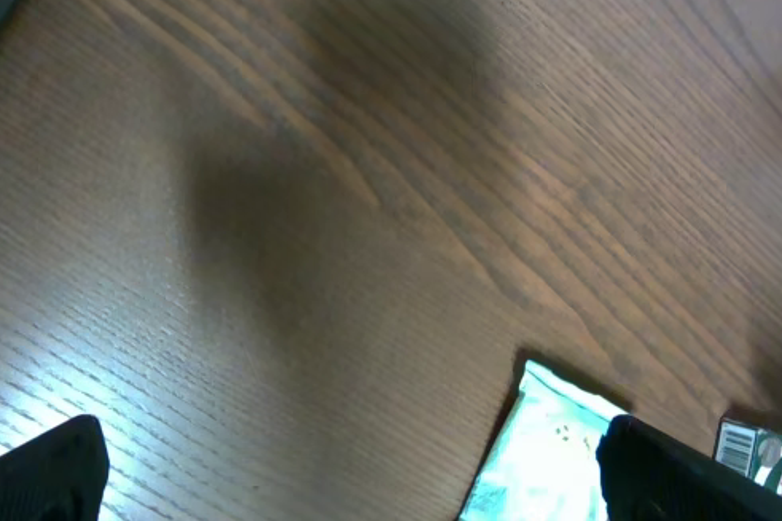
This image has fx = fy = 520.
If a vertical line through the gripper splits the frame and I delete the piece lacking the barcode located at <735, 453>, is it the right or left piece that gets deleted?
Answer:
left
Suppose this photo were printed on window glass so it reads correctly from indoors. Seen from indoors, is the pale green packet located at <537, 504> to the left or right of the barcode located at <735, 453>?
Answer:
left
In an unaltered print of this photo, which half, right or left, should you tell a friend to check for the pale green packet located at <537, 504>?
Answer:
right
